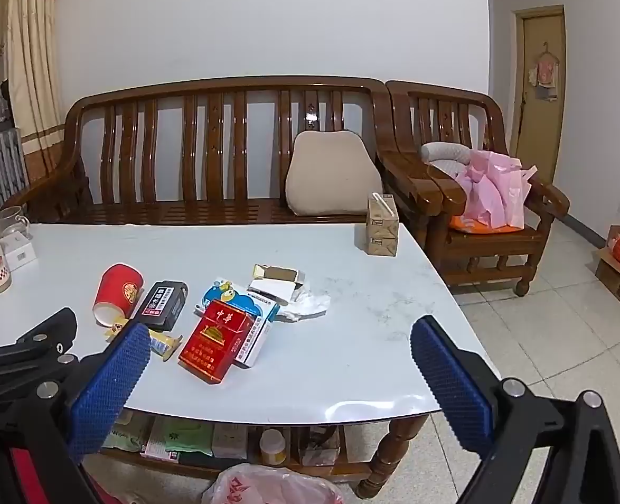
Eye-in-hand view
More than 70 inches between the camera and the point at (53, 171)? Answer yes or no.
No
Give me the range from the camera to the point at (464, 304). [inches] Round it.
About 51 inches
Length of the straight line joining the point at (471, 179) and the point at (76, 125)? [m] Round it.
About 1.89 metres
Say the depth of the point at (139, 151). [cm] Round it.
About 142 centimetres
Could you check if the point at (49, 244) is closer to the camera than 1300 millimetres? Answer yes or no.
Yes
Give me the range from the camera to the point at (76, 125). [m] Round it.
About 1.26 metres
